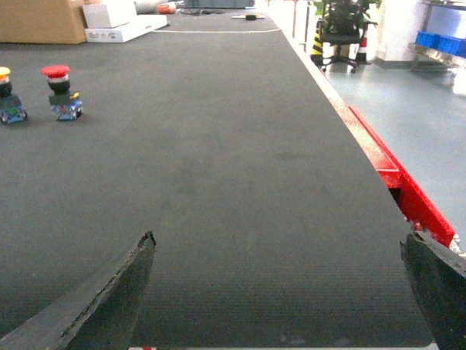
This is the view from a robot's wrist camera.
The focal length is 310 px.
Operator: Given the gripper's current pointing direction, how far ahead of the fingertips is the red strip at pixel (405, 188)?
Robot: Close to 9.1 inches.
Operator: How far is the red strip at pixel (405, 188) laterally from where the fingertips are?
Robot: It comes to 6.8 inches right.
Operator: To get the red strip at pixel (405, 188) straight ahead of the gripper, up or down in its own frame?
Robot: It's down in the gripper's frame.
